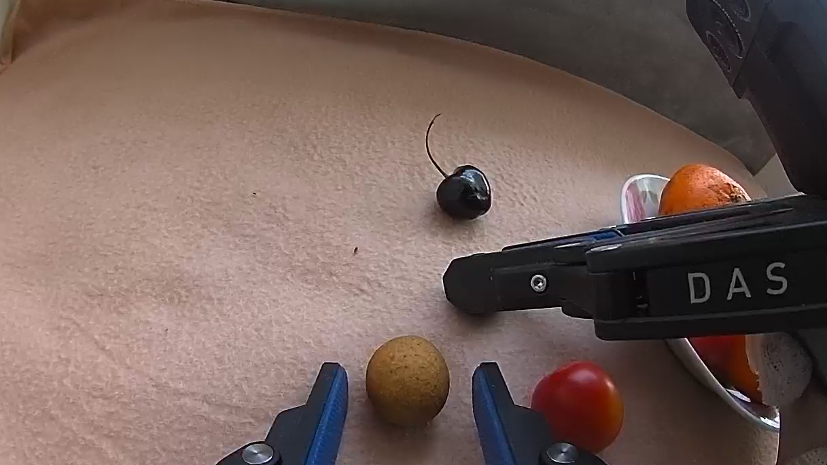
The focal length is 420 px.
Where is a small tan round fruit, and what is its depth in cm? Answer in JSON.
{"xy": [405, 372], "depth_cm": 11.5}
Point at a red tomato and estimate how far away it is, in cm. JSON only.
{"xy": [579, 399], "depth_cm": 11.9}
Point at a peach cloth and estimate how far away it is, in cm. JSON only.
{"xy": [118, 267], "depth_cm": 12.3}
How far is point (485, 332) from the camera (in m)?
0.156
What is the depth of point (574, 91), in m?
0.329
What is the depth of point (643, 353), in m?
0.172
